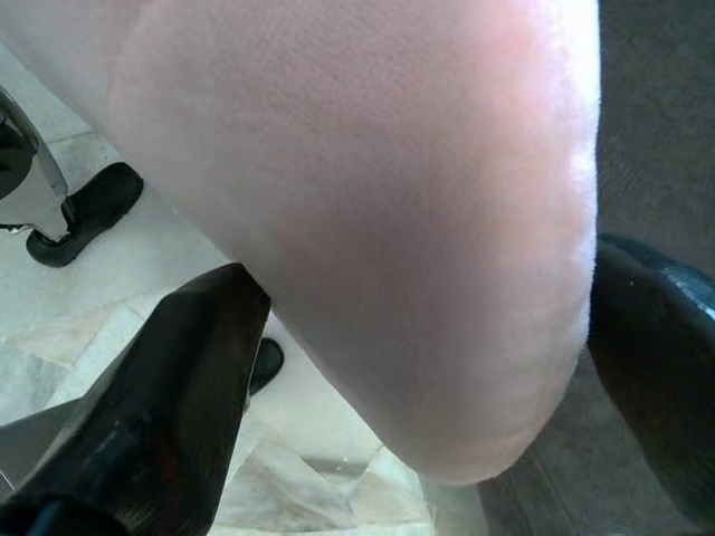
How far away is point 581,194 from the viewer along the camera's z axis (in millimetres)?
65

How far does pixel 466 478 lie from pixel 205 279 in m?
0.07

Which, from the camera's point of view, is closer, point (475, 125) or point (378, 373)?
point (475, 125)

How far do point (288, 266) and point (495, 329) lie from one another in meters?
0.04

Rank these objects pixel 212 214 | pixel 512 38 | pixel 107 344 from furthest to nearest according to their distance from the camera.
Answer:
pixel 107 344, pixel 212 214, pixel 512 38

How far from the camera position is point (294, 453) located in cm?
65.9

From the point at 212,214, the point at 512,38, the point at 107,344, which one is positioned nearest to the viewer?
the point at 512,38

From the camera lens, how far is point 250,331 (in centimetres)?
7.7

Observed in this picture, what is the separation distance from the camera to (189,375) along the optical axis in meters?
0.06

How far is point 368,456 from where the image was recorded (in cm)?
66.9

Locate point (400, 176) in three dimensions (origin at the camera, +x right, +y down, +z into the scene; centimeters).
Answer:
(0.6, -1.0, 6.0)

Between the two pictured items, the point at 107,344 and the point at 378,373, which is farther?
the point at 107,344

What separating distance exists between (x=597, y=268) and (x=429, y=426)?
0.04 metres

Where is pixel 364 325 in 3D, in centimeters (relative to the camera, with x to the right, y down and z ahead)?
(0.2, 1.2, 7.4)

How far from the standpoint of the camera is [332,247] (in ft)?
0.22

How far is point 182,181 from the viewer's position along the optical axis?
0.07 metres

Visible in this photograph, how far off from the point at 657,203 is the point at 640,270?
23.6 centimetres

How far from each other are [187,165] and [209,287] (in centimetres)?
2.0

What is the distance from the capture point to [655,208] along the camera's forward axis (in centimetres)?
26.4

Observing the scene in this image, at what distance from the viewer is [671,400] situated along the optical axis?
0.07 metres

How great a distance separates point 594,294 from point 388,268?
0.125 ft

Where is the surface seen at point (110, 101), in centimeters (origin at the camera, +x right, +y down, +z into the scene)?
(-3.8, -2.4, 7.0)
